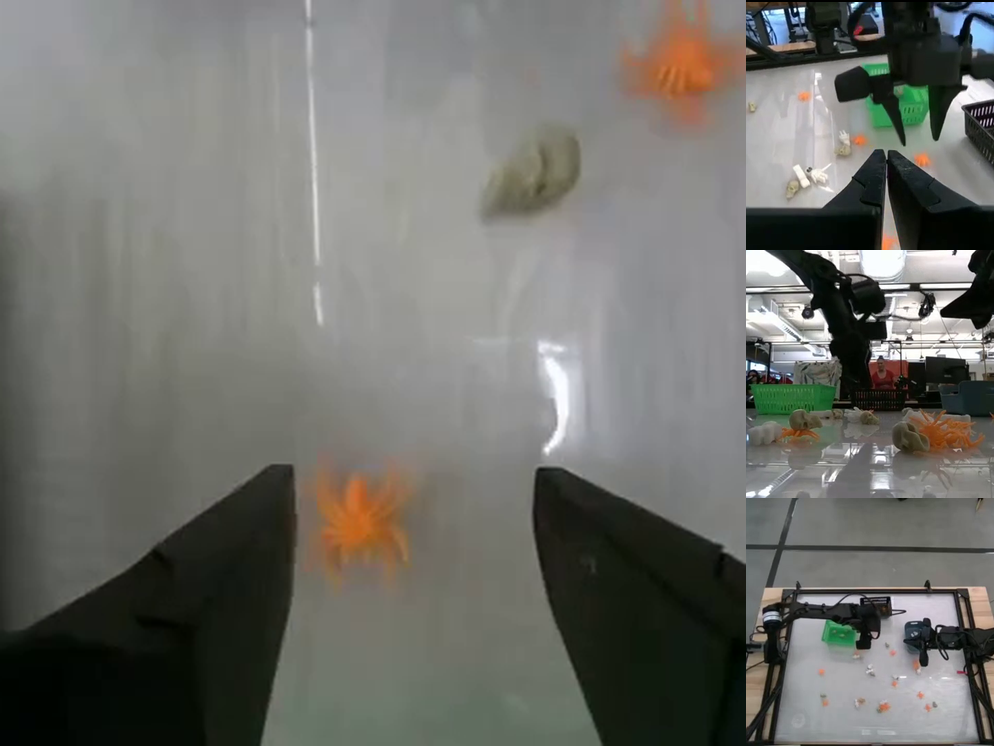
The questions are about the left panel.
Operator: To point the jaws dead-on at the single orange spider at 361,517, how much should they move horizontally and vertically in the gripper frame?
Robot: 0.9 centimetres to the left and 3.0 centimetres down.
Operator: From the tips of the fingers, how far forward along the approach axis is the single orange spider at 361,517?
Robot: 4.3 centimetres.
